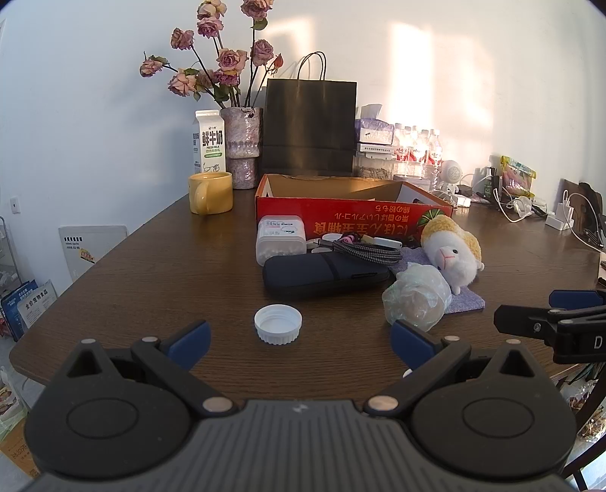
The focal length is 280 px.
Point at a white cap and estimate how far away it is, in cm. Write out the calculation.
Pixel: (276, 321)
Edge pixels: (255, 324), (301, 324)
Size in the image = 301 − 255 = 46 px
Actual size ≈ 3.9 cm
Depth = focal length × actual size / size in the image = 280 × 3.9 / 46 = 23.7 cm
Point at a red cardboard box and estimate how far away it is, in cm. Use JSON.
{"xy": [373, 207], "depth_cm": 41.5}
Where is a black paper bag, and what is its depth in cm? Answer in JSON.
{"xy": [308, 117], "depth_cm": 71.3}
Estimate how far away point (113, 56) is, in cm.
66.7
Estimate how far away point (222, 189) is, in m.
0.550
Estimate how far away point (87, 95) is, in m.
0.717
